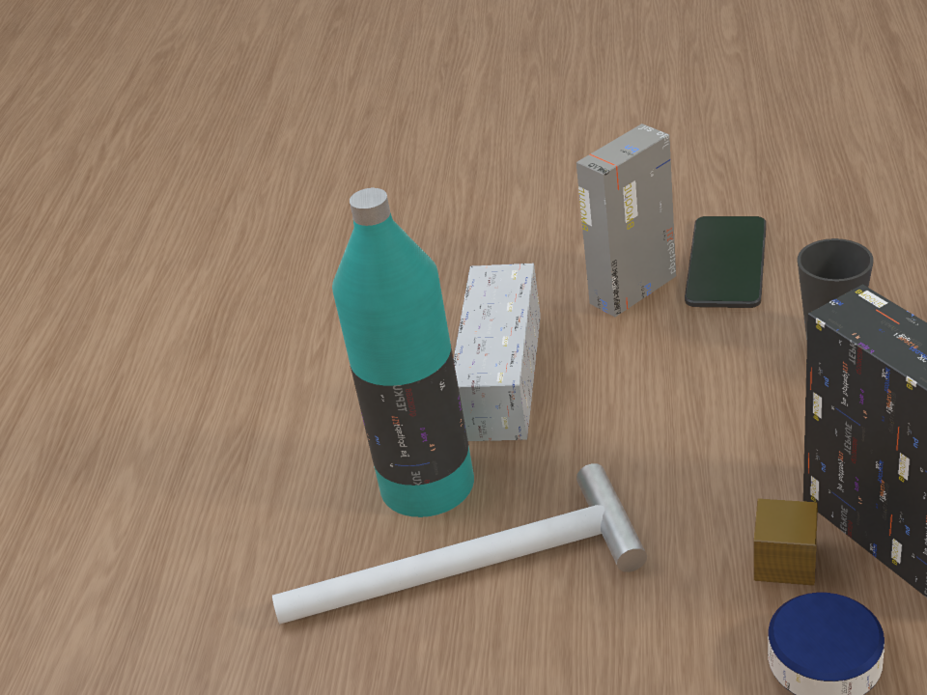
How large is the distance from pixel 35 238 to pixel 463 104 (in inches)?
22.76

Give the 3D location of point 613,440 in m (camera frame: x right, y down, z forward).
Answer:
(0.140, 0.087, 1.285)

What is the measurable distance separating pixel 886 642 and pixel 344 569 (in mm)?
454

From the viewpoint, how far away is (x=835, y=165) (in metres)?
1.60

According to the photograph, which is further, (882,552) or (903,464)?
(882,552)

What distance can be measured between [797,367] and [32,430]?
30.38 inches

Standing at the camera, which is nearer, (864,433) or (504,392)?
(864,433)

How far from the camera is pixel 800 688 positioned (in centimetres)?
102.5

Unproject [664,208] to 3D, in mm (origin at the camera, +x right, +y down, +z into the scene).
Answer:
(206, -143, 1411)

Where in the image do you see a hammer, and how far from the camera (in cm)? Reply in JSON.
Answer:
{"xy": [480, 553], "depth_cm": 116.5}

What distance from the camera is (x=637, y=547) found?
1142mm

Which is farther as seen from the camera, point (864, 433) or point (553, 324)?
point (553, 324)

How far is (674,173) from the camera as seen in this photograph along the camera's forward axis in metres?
1.64

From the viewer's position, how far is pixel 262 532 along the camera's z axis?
49.28 inches

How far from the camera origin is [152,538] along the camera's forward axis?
1.26 meters

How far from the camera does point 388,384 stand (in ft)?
3.76

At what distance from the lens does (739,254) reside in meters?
1.48

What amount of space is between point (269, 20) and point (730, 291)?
1.02 m
